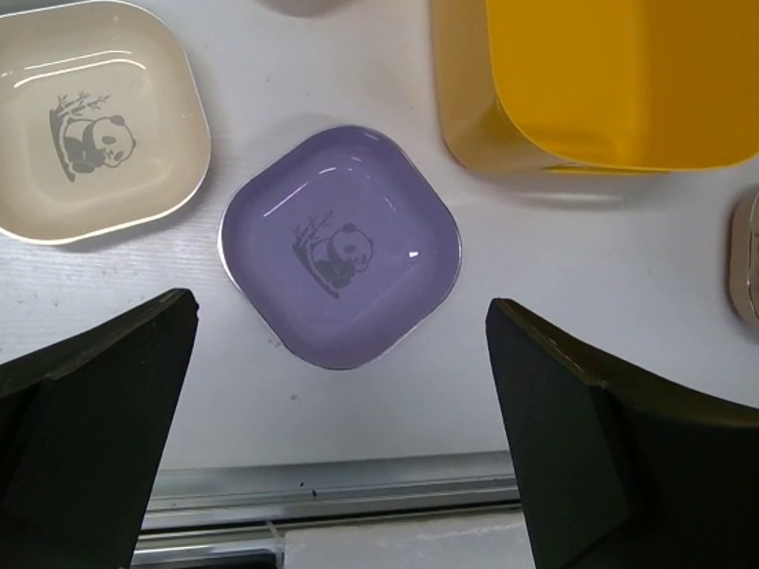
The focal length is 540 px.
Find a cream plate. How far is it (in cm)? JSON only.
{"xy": [72, 105], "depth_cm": 35.6}
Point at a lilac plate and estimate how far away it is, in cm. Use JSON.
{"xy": [340, 245], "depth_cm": 38.8}
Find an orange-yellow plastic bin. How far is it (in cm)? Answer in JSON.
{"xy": [609, 40], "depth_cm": 45.1}
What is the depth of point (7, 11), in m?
0.352
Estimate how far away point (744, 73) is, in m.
0.365
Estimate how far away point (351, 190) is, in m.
0.393
